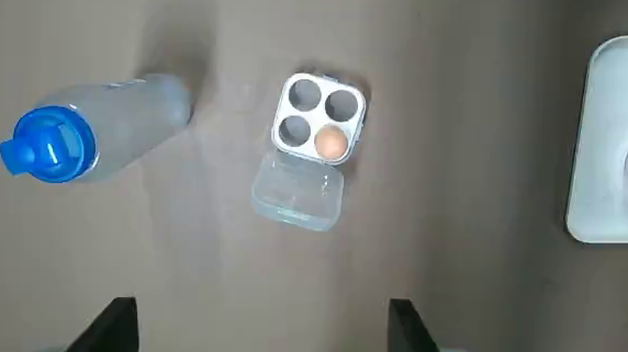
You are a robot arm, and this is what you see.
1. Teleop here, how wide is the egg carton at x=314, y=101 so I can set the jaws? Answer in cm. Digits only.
10.6
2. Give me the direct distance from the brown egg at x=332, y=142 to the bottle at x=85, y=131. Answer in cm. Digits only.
27.6
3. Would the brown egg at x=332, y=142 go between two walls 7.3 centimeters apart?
Yes
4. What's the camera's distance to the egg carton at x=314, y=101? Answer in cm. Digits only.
53.5
